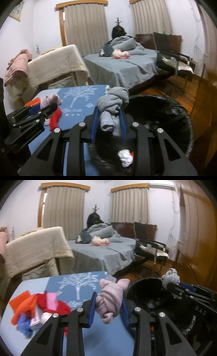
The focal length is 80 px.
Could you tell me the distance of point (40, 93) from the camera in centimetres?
51.3

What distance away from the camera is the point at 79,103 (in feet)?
1.221

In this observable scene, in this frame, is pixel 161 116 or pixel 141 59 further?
pixel 141 59

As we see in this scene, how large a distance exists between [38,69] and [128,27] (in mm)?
3432

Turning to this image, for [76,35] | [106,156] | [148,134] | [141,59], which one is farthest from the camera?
[76,35]

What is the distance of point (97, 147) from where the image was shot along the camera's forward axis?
177mm

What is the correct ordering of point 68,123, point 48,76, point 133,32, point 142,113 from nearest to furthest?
point 68,123 < point 142,113 < point 48,76 < point 133,32

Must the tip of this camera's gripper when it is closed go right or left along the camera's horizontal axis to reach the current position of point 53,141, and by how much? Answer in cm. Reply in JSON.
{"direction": "left", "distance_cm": 4.8}

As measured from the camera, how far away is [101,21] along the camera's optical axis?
2.188 metres

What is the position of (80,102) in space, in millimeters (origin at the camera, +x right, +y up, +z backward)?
(-134, -65, -377)

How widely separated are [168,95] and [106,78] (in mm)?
953

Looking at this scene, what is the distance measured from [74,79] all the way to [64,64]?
223 millimetres

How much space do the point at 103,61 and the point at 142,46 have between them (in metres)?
1.035

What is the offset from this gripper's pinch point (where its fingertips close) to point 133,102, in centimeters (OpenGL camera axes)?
(10.2, -2.1, -20.5)

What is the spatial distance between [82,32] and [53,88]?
1911 millimetres

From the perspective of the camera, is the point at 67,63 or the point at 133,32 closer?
the point at 67,63

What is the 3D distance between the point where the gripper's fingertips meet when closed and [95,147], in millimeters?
126

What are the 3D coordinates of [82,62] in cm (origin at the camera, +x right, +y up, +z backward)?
(-24.7, 24.5, -72.1)

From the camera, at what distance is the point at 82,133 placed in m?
0.068

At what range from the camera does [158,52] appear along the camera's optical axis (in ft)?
3.004

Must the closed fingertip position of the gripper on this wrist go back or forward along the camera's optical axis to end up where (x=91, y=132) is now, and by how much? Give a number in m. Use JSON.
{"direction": "back", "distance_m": 0.059}

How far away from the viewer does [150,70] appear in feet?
3.573

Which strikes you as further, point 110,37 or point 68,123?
point 110,37

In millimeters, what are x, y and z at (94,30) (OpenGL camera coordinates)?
(-491, 1950, -2256)

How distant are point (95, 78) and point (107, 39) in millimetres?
1931

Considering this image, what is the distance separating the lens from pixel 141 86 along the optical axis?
113.2cm

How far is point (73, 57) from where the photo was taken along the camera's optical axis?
69.9 centimetres
